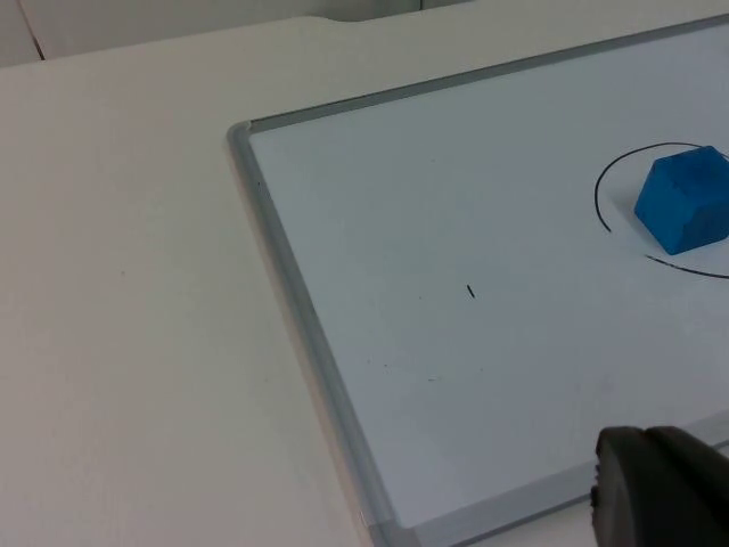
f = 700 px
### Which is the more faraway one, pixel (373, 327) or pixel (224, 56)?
Pixel (224, 56).

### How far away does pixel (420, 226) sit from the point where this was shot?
Roughly 52.5 centimetres.

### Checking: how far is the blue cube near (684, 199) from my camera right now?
Roughly 47.5 centimetres.

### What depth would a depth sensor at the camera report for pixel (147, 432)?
Roughly 41.7 centimetres.

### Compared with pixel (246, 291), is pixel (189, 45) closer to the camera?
No.

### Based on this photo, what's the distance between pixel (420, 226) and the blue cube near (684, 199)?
Roughly 18.1 centimetres.

